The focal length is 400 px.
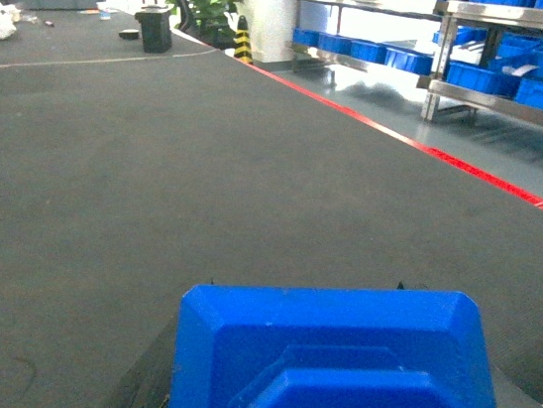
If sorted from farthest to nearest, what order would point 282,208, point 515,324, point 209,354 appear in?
1. point 282,208
2. point 515,324
3. point 209,354

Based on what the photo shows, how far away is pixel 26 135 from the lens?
75.2 centimetres

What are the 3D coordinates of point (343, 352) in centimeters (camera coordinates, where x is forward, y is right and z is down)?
(6.8, 1.2, 2.5)

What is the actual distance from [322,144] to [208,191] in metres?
0.277

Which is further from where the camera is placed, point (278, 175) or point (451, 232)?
point (278, 175)

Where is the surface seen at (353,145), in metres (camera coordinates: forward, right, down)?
(0.764, 0.156, -0.112)

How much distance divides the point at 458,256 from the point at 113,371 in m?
0.385

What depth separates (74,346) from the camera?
33.9 cm

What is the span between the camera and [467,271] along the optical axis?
44.8 cm

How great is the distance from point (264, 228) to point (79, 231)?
0.224 m

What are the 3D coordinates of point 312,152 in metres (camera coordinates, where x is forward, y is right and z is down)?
(0.727, 0.074, -0.093)

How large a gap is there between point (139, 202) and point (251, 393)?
0.519 meters

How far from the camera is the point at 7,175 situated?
60.9 centimetres

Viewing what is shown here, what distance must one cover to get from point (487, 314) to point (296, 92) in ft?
2.567

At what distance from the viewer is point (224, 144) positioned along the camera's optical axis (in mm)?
746

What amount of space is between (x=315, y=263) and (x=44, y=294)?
0.913 feet

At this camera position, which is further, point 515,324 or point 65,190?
point 65,190

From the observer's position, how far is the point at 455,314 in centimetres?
6.8

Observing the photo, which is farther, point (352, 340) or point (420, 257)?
point (420, 257)

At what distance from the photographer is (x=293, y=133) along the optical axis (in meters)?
0.806

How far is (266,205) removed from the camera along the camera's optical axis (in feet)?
1.807

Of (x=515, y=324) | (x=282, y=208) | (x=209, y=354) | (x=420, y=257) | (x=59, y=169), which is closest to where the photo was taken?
(x=209, y=354)

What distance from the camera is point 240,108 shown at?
0.929m
